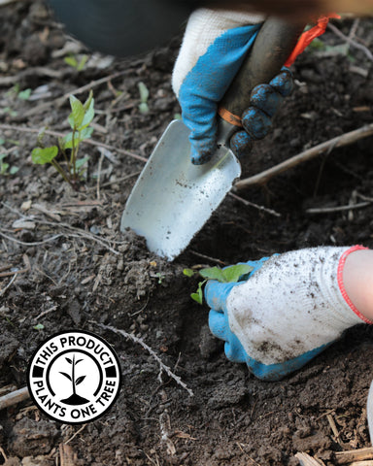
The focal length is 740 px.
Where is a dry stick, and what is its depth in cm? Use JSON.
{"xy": [150, 351], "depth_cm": 63.0}
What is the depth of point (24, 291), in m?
0.650
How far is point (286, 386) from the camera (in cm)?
60.8
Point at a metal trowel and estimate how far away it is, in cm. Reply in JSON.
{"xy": [206, 184], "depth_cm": 68.8}
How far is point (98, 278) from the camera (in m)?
0.661
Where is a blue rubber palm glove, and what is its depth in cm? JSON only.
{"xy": [283, 311], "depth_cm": 58.3}
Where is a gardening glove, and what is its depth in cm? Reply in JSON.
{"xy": [215, 77], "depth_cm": 64.4}
